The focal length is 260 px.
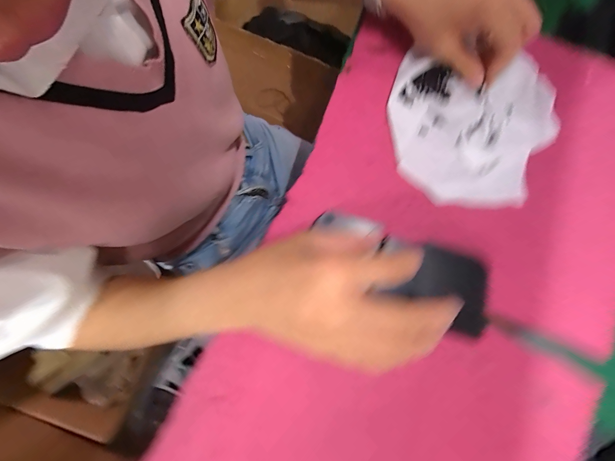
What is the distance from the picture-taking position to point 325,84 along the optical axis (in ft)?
2.071

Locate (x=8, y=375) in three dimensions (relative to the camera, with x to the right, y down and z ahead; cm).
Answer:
(-79.2, 38.6, 69.1)

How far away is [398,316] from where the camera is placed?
0.505 feet

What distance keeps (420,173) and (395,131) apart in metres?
0.051

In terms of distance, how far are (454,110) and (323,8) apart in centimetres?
87.6

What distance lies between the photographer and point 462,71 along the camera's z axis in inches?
10.95

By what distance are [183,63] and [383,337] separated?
0.833 ft

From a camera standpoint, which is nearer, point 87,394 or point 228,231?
point 228,231

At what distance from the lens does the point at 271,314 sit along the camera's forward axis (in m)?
0.165

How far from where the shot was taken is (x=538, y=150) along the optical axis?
25.4 cm

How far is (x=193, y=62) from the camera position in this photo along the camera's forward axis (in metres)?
0.222

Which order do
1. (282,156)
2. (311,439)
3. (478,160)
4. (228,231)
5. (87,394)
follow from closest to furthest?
(311,439)
(478,160)
(228,231)
(282,156)
(87,394)

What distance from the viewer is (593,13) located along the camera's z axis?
0.991 ft

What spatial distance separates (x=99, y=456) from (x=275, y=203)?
31.33 inches

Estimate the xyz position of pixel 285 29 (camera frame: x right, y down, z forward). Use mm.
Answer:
(-86, -802, 1042)

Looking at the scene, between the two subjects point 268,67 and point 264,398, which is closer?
point 264,398

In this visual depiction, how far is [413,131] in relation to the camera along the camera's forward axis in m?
0.267

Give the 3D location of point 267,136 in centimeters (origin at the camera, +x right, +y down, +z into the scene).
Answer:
(-7.4, -17.6, 49.0)

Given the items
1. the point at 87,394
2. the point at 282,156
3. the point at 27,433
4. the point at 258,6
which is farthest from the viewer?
the point at 258,6

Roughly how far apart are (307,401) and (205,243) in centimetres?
25.3

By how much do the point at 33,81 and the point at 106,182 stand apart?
0.227ft

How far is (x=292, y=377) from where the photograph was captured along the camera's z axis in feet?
0.783

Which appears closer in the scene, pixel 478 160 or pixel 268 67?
pixel 478 160
